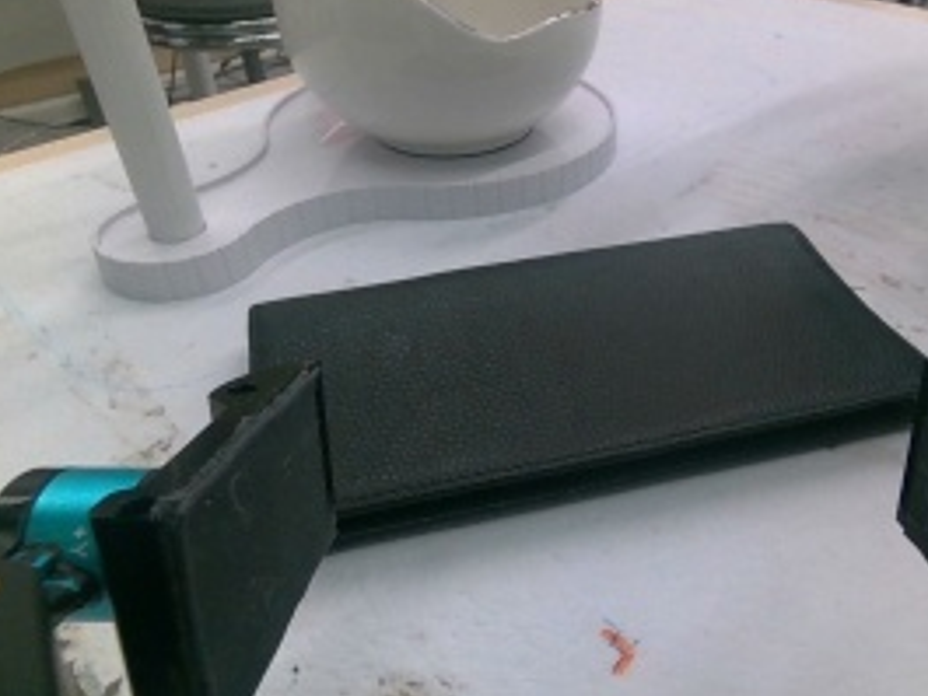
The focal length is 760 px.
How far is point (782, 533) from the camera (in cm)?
19.3
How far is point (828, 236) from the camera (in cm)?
31.2
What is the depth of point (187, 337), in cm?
25.3
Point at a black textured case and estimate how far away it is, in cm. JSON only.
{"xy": [548, 379], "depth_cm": 21.2}
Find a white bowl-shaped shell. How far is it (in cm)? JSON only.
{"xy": [439, 57], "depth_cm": 27.7}
